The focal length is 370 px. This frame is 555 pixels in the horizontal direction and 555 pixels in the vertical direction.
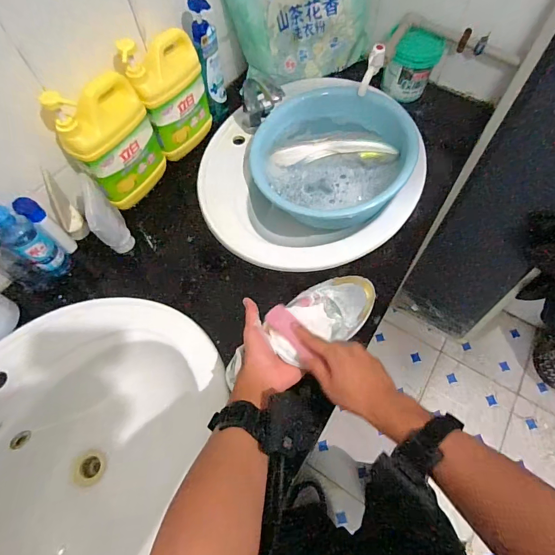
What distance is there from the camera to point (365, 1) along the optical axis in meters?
0.793

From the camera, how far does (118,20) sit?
23.06 inches

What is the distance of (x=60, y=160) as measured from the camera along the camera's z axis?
62.6 cm

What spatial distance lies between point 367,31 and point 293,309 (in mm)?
731

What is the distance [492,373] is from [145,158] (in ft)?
4.402

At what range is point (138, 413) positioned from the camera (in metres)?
0.686

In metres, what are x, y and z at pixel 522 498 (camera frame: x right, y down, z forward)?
(0.221, 0.198, 0.324)

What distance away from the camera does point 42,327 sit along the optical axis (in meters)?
0.607

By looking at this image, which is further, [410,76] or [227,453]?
[410,76]

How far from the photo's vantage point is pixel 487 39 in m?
0.725

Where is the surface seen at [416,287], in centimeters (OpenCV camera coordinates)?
(51.6, 3.3, 132.5)

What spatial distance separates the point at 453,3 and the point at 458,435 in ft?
2.762

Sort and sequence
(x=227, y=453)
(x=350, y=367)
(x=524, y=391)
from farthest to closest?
(x=524, y=391)
(x=350, y=367)
(x=227, y=453)

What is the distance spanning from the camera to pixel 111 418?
70.2 cm

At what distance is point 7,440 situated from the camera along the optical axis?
1.947ft

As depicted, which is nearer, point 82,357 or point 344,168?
point 82,357

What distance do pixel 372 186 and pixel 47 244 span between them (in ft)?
1.962

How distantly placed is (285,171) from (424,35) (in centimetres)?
41.5

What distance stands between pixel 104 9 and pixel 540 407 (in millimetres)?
1626

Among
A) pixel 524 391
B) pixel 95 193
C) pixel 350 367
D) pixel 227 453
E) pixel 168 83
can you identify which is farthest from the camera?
pixel 524 391

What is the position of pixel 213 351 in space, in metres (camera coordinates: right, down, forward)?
(-0.102, 0.120, 0.610)

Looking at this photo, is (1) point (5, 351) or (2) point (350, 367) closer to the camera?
(2) point (350, 367)

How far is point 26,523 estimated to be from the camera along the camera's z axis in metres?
0.590
